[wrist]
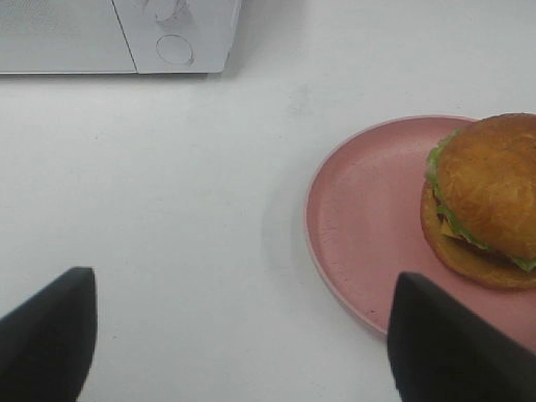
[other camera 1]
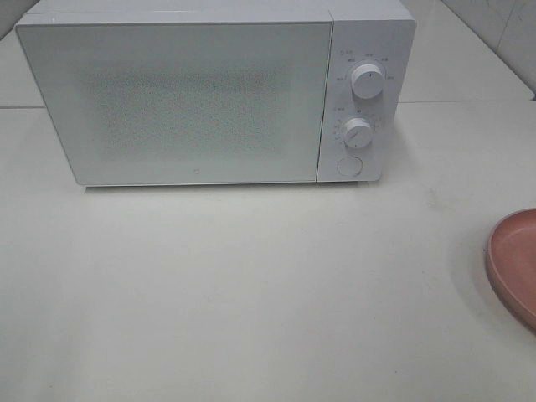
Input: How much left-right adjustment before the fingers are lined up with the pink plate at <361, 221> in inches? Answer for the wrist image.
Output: 3.7 to the right
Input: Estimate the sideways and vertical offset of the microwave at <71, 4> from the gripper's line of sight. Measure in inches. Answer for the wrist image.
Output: 6.0 to the left, 1.8 up
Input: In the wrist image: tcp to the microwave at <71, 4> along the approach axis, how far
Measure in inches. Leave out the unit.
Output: 15.9
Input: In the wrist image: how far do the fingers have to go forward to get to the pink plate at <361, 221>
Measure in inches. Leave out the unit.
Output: 10.4
